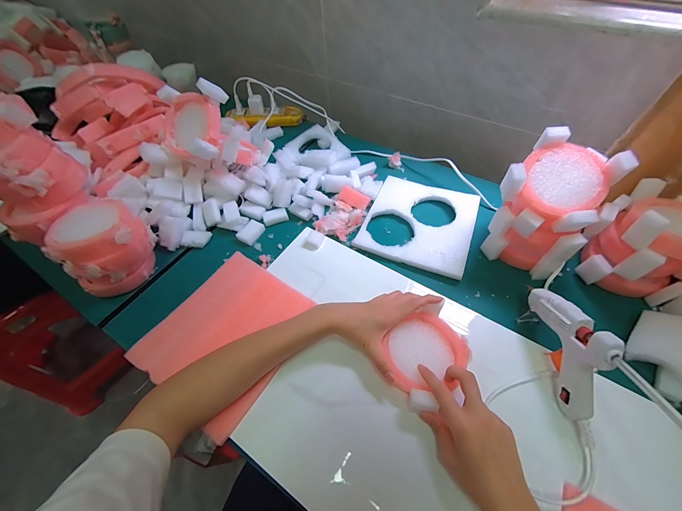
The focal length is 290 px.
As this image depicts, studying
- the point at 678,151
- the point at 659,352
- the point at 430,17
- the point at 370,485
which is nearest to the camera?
the point at 370,485

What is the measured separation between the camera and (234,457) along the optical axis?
712 millimetres

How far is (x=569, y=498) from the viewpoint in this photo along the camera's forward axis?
28.4 centimetres

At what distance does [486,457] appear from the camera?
0.261 m

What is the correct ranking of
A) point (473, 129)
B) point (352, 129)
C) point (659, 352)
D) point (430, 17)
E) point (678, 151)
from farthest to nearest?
point (352, 129), point (473, 129), point (430, 17), point (678, 151), point (659, 352)

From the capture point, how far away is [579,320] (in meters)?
0.309

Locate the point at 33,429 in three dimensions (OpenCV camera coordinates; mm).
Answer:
(-1090, 616, 1034)

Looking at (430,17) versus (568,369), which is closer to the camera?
(568,369)

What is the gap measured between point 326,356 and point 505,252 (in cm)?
31.4

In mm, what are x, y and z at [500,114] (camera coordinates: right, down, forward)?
(324, -288, 595)

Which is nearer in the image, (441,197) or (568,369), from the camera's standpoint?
(568,369)

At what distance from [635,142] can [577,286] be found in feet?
0.691

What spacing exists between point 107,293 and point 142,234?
0.107m

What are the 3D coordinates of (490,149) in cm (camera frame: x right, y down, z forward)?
(32.2, -23.0, 63.1)

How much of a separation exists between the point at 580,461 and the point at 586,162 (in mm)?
343

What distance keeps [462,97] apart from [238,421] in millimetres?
702

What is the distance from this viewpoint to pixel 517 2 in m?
0.489

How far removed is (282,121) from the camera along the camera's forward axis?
683 mm

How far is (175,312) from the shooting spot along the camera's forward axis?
0.411 m

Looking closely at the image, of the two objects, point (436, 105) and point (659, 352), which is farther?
point (436, 105)

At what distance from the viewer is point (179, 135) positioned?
19.90 inches

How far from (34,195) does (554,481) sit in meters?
0.707

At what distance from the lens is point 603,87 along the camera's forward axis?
490 mm
